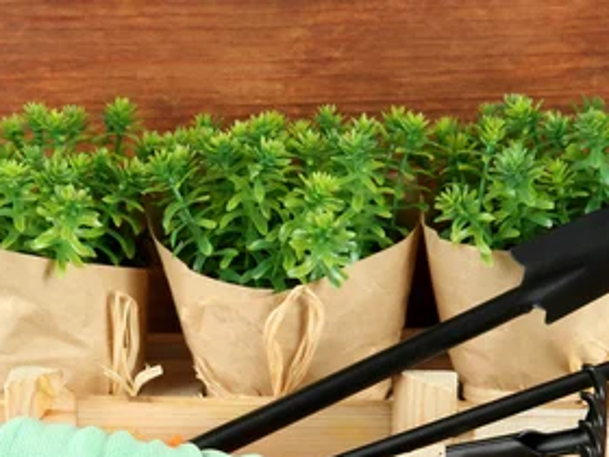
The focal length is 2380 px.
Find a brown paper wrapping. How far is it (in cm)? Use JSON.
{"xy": [290, 323], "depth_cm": 93.9}
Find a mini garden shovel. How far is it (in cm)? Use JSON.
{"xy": [542, 286], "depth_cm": 88.8}
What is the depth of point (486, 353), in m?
0.96
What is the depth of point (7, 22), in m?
1.05
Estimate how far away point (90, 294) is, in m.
0.96
